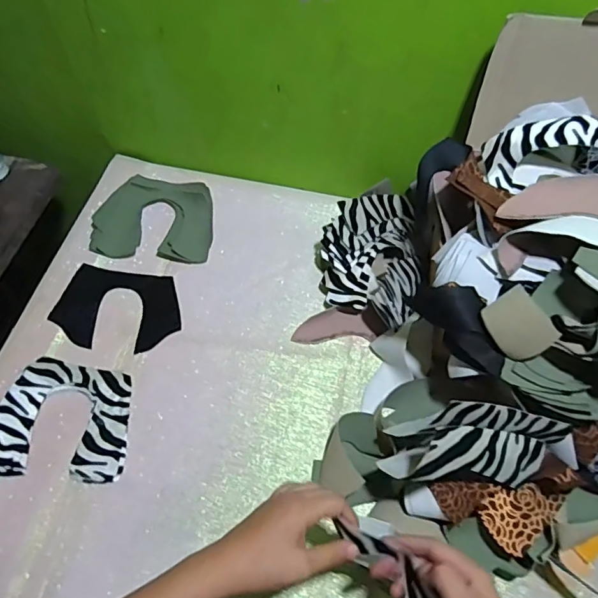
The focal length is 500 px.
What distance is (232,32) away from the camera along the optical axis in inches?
22.86

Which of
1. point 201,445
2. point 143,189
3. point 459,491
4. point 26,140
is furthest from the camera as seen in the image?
point 26,140

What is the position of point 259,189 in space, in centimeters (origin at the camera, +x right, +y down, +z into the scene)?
(-5.9, -16.5, 75.4)

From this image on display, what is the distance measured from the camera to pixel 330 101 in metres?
0.636

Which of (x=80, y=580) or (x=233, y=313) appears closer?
(x=80, y=580)

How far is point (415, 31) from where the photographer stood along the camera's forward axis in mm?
536

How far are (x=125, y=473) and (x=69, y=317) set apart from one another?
21.5cm

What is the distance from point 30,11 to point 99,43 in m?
0.095

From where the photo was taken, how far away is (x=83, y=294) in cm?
65.7

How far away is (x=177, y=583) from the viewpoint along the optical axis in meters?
0.367

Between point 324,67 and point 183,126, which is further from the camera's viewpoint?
point 183,126

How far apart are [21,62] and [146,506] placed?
627mm

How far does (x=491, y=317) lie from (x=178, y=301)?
392mm

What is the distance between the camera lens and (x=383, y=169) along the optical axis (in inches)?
27.97

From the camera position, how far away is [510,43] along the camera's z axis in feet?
1.636

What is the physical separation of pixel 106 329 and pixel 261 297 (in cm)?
20.2

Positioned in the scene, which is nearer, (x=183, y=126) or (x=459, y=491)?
(x=459, y=491)

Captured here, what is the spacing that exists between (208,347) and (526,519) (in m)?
0.395

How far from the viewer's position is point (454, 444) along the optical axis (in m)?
0.444

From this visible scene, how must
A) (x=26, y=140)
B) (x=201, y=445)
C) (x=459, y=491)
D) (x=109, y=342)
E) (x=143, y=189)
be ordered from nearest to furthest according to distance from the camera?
1. (x=459, y=491)
2. (x=201, y=445)
3. (x=109, y=342)
4. (x=143, y=189)
5. (x=26, y=140)

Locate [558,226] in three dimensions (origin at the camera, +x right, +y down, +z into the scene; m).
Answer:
(0.245, -0.069, 0.474)

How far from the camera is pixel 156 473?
0.558 metres

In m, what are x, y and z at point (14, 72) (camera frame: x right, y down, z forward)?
(-0.413, -0.328, 0.727)
